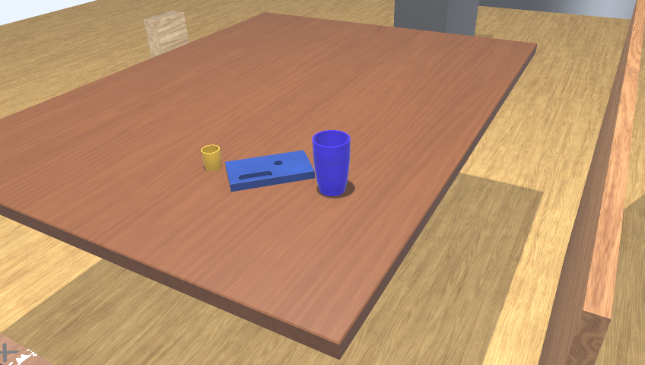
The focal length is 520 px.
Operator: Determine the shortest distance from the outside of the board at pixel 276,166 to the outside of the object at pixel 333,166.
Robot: Approx. 2 centimeters
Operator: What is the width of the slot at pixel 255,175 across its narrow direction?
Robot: Approx. 2 centimeters
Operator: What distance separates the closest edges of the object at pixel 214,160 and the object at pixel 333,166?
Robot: Approx. 19 centimeters
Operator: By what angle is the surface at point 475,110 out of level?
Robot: Approx. 0 degrees
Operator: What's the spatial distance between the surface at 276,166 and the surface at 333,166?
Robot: Approx. 14 centimeters
